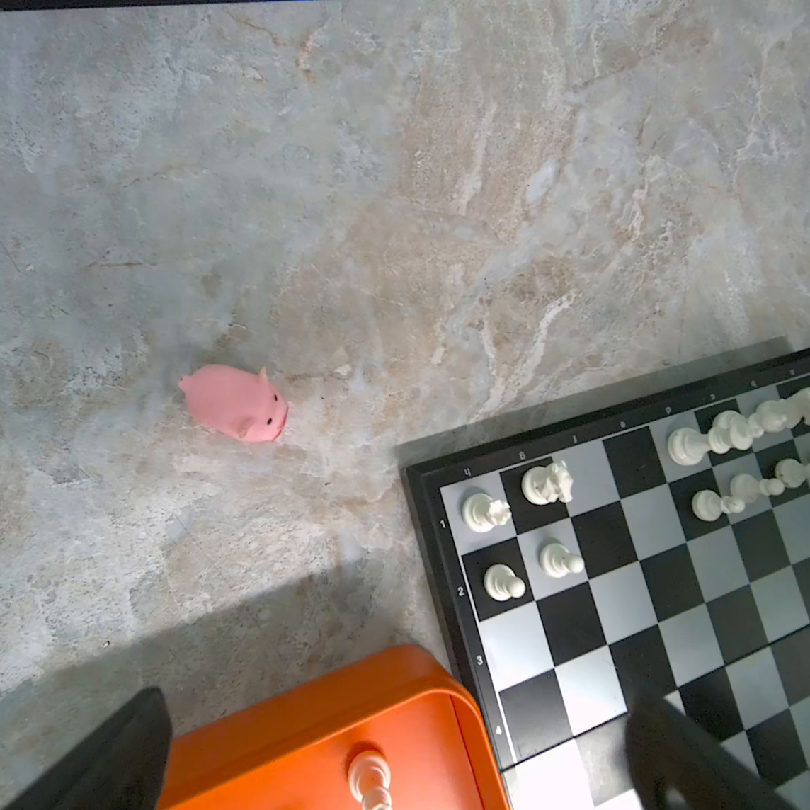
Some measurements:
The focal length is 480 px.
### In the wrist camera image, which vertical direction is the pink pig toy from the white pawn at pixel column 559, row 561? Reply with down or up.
Up.

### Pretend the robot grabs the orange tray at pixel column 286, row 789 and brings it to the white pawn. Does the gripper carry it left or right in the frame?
Right.

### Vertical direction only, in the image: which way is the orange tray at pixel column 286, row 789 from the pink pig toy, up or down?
Down.

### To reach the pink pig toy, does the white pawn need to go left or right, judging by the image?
Left.

